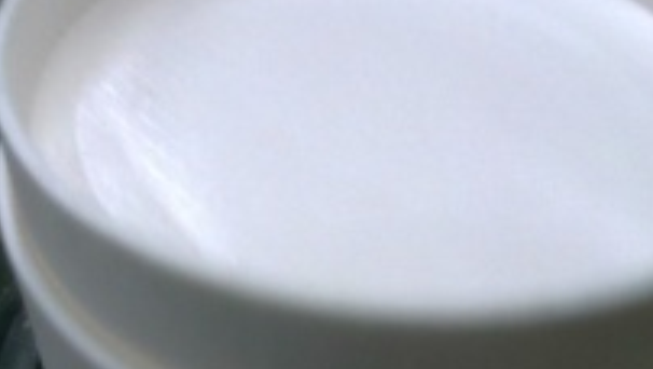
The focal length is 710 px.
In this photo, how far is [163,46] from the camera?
0.069 metres

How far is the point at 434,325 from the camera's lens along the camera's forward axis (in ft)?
0.149

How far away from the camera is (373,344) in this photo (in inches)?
1.80

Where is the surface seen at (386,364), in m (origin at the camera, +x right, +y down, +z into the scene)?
(0.004, 0.012, 0.047)

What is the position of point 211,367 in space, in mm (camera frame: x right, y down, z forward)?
(-8, 13, 49)

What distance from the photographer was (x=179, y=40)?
7.0 centimetres

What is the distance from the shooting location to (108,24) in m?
0.071

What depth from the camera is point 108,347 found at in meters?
0.052

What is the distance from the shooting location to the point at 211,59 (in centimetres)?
6.8

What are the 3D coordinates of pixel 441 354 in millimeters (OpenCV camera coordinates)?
(8, 11, 46)

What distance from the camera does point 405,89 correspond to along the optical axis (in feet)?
0.217

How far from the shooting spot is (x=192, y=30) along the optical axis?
71 mm
